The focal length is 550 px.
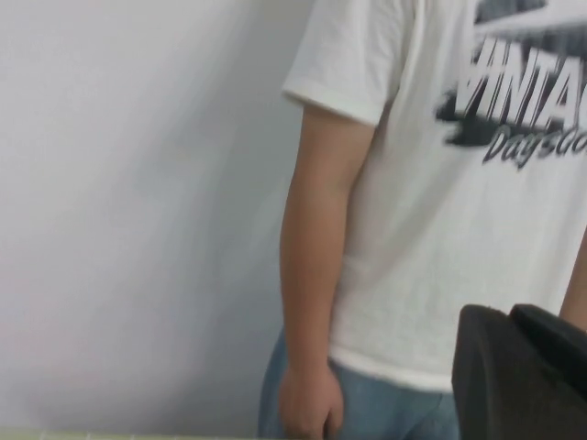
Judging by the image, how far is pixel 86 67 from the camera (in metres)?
0.656

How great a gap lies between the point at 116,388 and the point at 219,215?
29.1cm

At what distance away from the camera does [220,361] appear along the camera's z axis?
89.1 centimetres

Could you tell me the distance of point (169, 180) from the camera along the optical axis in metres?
0.751

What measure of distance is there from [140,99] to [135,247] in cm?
21.0

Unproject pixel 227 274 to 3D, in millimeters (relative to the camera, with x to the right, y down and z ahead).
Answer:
(-97, 65, 852)

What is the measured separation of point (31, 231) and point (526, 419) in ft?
2.477

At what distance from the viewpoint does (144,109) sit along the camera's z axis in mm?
697

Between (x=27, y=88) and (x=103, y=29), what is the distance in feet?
0.364

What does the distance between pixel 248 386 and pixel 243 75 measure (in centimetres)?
48.6

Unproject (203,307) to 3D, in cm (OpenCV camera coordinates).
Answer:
(-13.5, 11.6, 86.0)

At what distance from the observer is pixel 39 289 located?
76.5cm

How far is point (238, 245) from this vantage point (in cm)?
83.5

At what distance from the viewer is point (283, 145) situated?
0.775m

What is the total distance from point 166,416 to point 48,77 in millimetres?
511

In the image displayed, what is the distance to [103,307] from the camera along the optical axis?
2.634ft

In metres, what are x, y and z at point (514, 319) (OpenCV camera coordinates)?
(0.041, 0.016, 0.102)

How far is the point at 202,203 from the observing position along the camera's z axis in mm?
784
